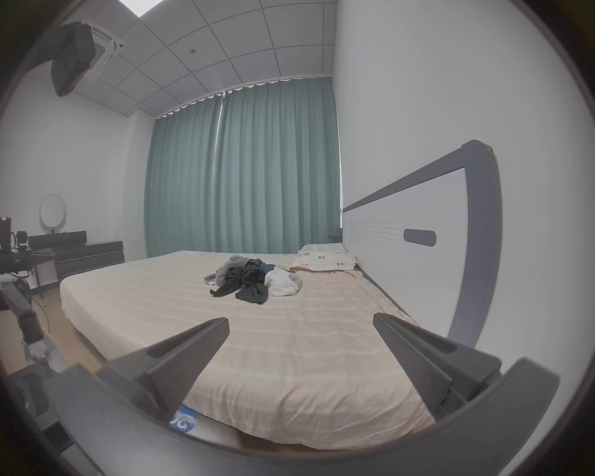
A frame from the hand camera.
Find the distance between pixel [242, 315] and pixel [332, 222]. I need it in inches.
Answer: 64.6 inches
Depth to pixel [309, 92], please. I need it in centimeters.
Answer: 175.7 centimeters
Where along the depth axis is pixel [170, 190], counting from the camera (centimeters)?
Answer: 210.6 centimeters
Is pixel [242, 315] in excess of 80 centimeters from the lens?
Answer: nope
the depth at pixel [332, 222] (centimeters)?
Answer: 194.7 centimeters
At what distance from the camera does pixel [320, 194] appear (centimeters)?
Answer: 191.0 centimeters
